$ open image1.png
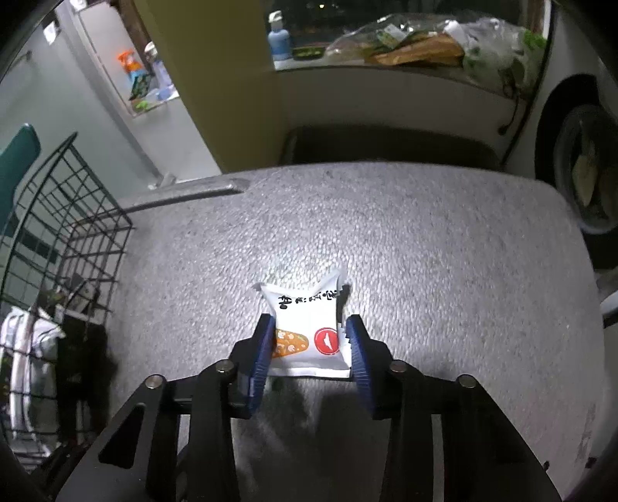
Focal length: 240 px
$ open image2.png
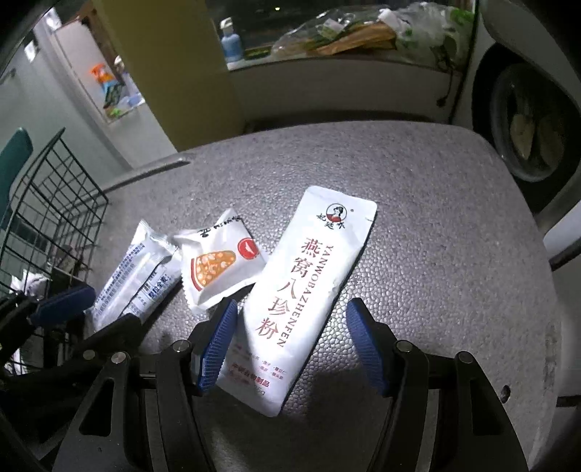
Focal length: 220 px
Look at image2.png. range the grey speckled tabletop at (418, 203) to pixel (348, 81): 24 inches
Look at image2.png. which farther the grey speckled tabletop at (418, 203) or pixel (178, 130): Pixel (178, 130)
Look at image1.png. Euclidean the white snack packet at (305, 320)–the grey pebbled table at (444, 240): 4 inches
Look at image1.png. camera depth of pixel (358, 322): 4 inches
